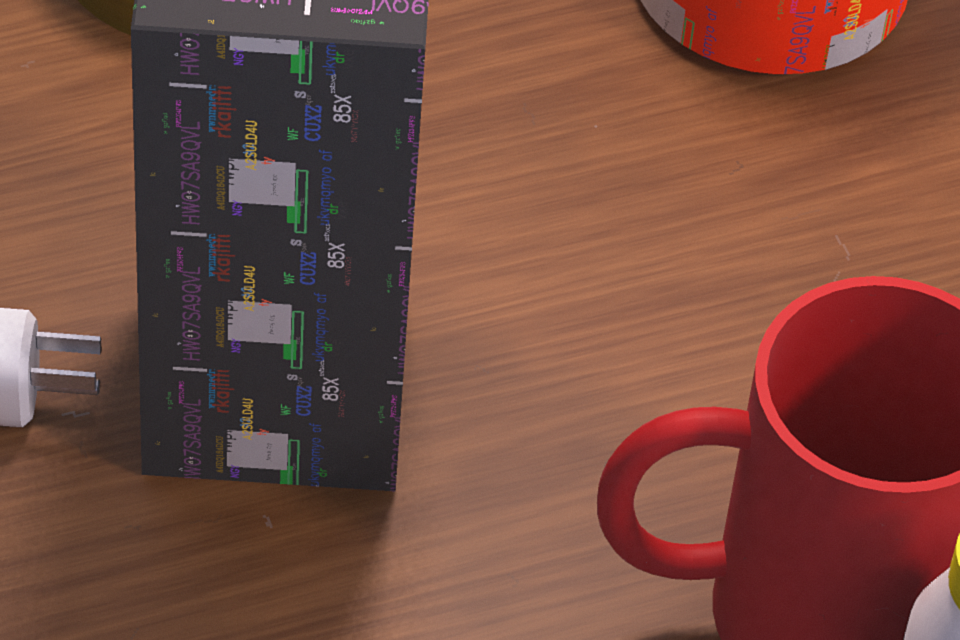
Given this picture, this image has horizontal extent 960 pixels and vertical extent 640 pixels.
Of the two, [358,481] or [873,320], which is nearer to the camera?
[873,320]

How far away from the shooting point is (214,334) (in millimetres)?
1007

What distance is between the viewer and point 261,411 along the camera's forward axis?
1.03 meters

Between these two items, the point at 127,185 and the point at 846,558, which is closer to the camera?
the point at 846,558

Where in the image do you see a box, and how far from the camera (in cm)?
[275, 235], 97.3 cm

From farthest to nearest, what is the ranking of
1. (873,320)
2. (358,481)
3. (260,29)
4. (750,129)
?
(750,129)
(358,481)
(873,320)
(260,29)

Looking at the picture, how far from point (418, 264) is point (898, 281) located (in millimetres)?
181

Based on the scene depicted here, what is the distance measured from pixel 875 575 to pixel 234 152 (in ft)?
0.65

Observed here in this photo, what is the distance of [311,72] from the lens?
92.3cm

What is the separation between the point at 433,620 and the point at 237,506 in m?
0.07

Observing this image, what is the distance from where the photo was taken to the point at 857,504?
37.35 inches

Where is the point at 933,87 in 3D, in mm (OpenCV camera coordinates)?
(140, -72, 1167)

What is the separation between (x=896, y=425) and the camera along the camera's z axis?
1.03m

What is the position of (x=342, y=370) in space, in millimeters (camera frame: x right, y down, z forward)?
(-37, 14, 1018)

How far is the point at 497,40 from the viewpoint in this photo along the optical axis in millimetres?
1169

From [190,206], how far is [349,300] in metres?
0.05

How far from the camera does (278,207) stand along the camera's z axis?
964 millimetres

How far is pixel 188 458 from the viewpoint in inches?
41.44
